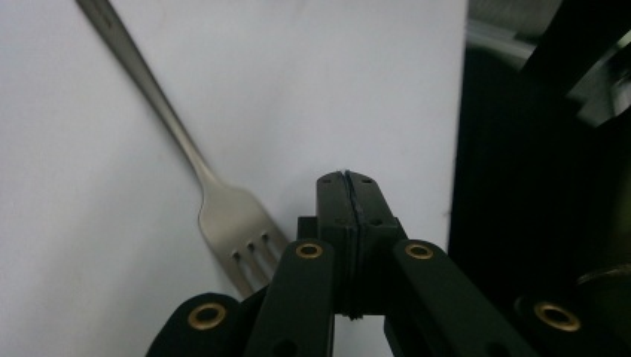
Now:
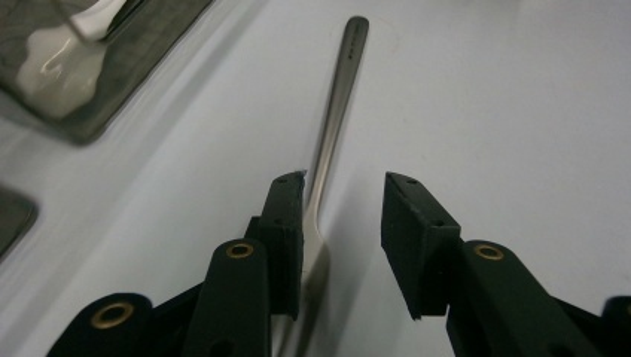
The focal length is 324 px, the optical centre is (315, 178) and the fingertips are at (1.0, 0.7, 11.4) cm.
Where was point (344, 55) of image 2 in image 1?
[99, 22]
